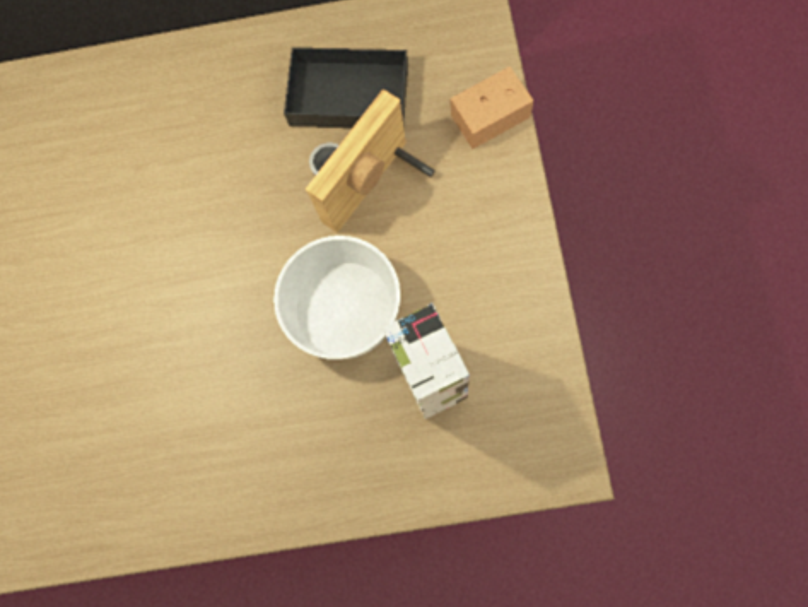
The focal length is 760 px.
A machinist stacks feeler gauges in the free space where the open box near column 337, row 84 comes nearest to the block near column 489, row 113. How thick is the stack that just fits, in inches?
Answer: 2.7
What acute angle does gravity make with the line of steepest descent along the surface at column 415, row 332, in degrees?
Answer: 90
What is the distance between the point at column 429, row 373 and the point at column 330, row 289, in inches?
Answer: 11.3
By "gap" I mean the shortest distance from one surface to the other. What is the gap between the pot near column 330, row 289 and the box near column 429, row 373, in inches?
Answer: 0.8
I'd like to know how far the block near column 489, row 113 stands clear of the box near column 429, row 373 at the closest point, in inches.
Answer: 11.4
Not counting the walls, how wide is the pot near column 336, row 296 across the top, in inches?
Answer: 6.3
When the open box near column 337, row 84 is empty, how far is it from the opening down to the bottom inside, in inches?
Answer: 1.5
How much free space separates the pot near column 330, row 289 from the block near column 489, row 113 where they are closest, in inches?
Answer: 8.7
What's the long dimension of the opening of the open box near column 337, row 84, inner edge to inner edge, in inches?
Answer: 6.7
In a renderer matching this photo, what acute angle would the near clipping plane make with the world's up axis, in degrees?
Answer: 75
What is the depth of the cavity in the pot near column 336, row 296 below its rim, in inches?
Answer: 2.7
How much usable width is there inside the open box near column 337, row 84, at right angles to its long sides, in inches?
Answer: 4.1
